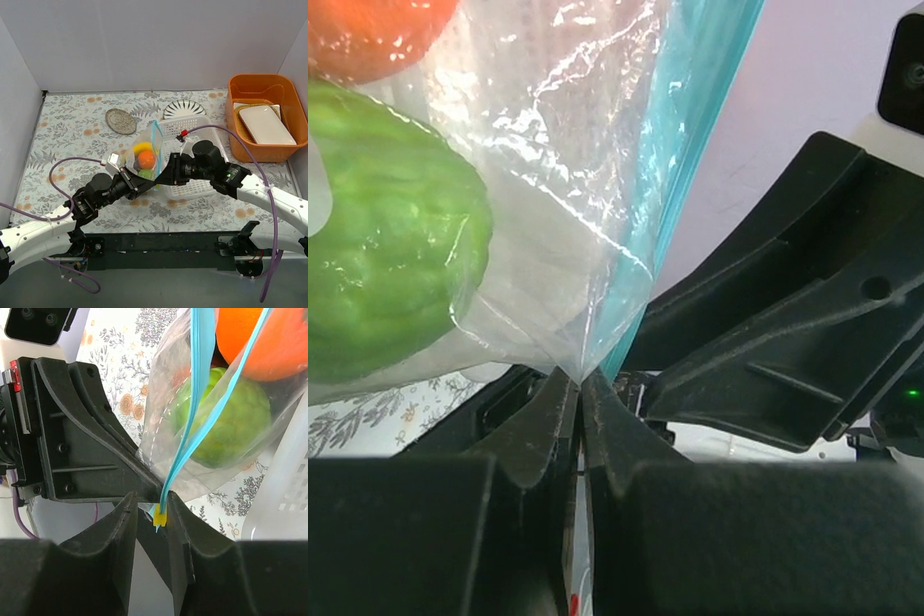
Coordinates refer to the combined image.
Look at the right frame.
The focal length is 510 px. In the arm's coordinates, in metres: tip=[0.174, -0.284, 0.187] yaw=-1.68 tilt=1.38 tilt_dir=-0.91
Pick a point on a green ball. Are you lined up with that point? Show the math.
Green ball: pixel (337, 244)
Spot straight below the gripper: (579, 373)
Offset right in the image ≈ -0.071 m
Offset up in the image ≈ 0.038 m
Image right, in the arm's axes = (cos(yaw), sin(yaw)) = (cos(-1.68), sin(-1.68)) = (-0.109, -0.994)
Image up, in the arm's axes = (-sin(yaw), cos(yaw)) = (0.994, -0.109)
Move = offset right * image right + offset up * image up = -0.071 * (-0.109, -0.994) + 0.038 * (0.994, -0.109) = (0.046, 0.066) m
Goal = tip + move = (0.174, -0.284) + (0.046, 0.066) = (0.220, -0.218) m
Distance to move = sqrt(0.046^2 + 0.066^2) = 0.080 m
Lined up (within 0.02 m)? 0.080 >= 0.02, so no
